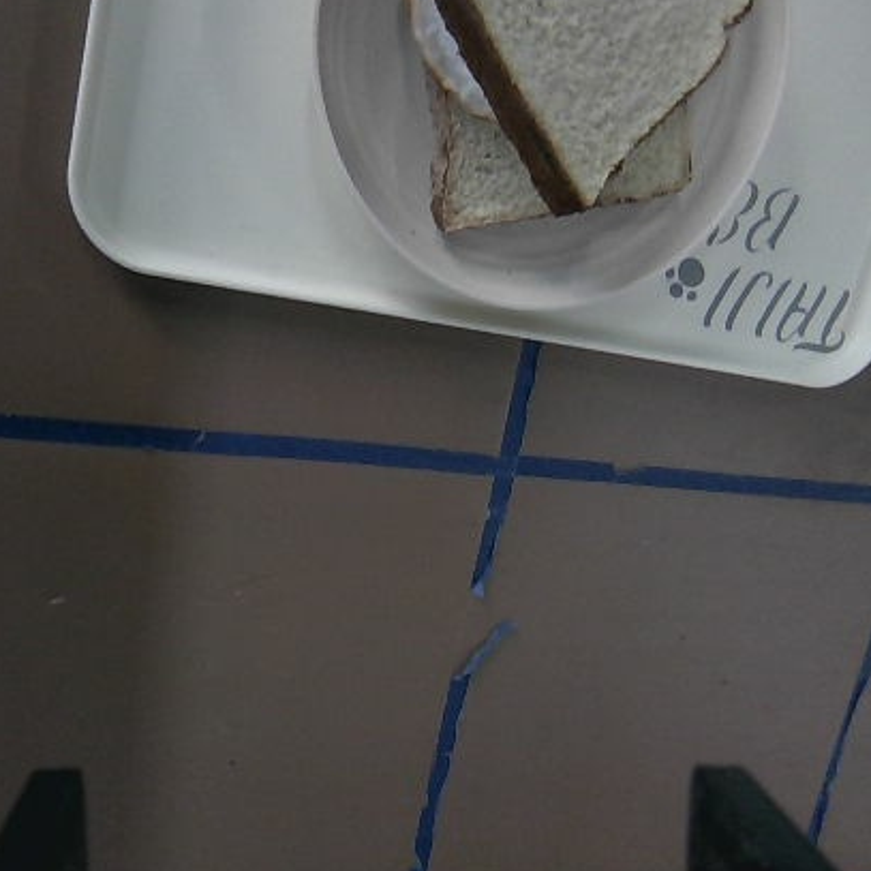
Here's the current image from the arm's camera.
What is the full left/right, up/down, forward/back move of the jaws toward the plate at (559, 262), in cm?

Right: 9.4 cm, then up: 10.2 cm, then forward: 27.0 cm.

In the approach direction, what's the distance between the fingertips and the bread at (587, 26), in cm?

21.7 cm.

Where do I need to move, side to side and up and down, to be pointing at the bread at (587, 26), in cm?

Right: 8.8 cm, then up: 18.1 cm.

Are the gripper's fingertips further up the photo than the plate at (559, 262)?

No.

